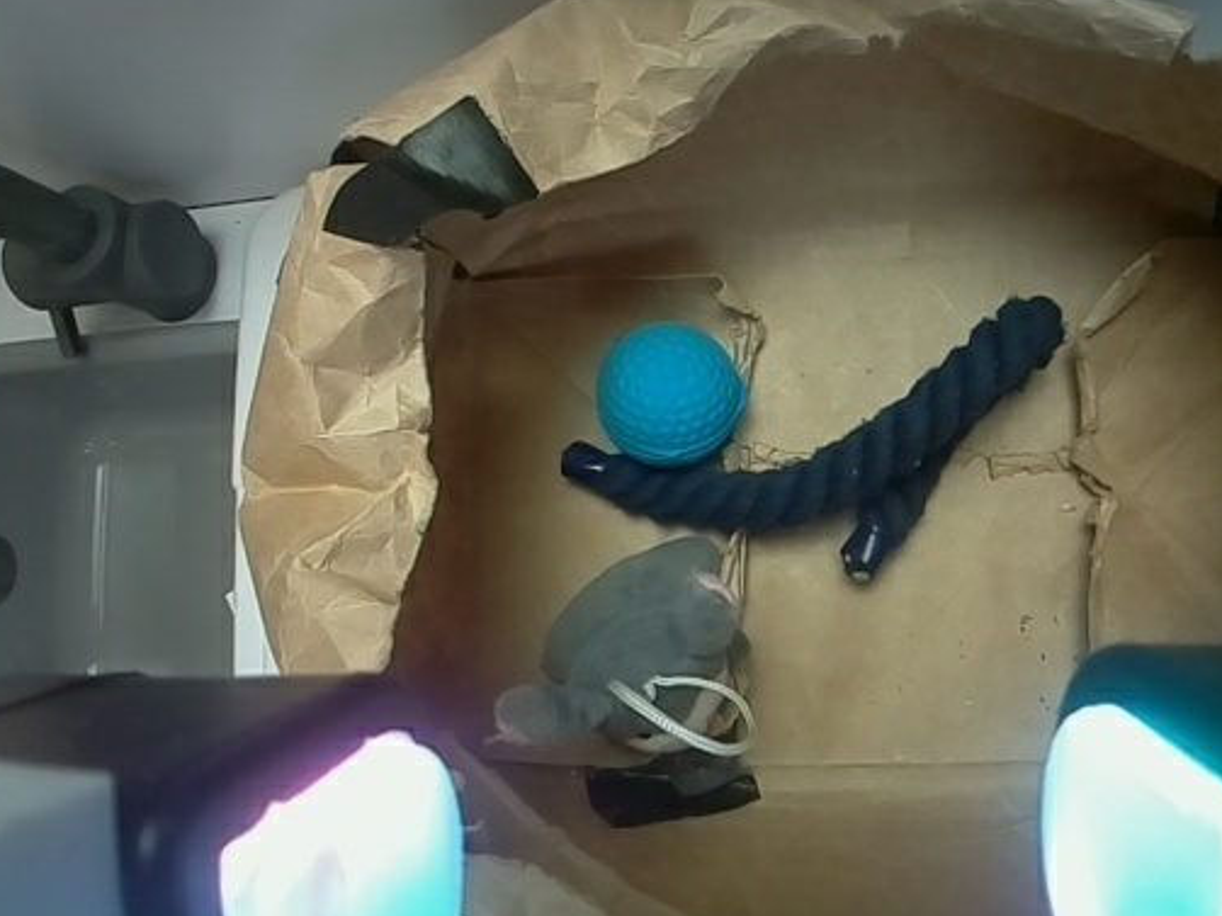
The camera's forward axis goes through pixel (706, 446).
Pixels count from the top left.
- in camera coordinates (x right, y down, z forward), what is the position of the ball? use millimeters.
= (-9, -16, 217)
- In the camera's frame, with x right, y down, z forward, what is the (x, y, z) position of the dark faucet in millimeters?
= (-211, -68, 256)
